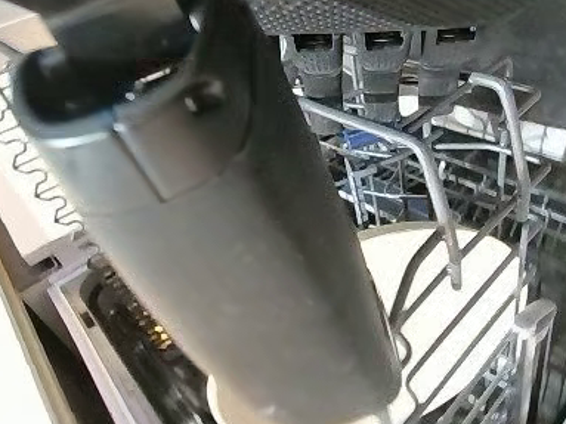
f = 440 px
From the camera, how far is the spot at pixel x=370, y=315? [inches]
The depth of the spot at pixel x=370, y=315 is 3.4 in.
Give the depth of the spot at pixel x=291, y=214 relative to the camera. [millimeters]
From where the picture was taken, the spot at pixel x=291, y=214 is about 66 mm away.
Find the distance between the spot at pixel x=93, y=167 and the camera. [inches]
In this image, the depth of the spot at pixel x=93, y=167 is roughly 2.3 in.
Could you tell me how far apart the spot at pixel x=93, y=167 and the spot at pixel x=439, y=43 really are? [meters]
Between the spot at pixel x=93, y=167 and the spot at pixel x=439, y=43, the distance is 0.109 m.
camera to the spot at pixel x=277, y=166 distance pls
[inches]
Relative to the camera, the spot at pixel x=277, y=166 sits at a depth of 2.5 in.
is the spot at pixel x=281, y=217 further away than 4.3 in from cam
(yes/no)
no
